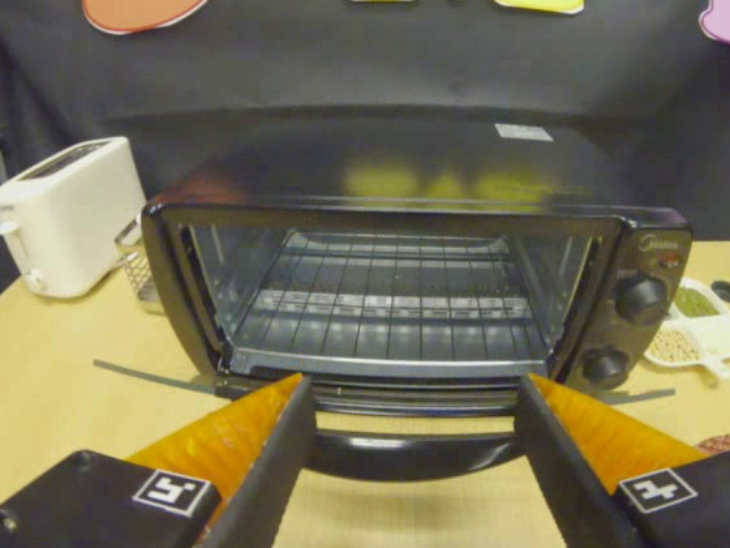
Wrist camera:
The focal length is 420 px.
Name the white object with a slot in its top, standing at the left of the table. It is a toaster.
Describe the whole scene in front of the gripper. A black toaster oven with its door open sits on a pale wooden surface, with a wire rack visible inside. A white appliance and a metal basket are on its left, and a white dish holding small grains or beans is on its right. Behind everything is a dark backdrop with colourful shapes along the top, and two gripper fingers with orange parts reach in from the bottom.
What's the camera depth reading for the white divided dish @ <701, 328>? About 0.344 metres.
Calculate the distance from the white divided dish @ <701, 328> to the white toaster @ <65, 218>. About 0.737 metres.
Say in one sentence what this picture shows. A two-fingered gripper is in front of an open countertop oven on a light wooden table, with a few other kitchen items on either side.
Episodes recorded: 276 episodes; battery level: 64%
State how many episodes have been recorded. 276 episodes
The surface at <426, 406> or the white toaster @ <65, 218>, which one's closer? The surface at <426, 406>.
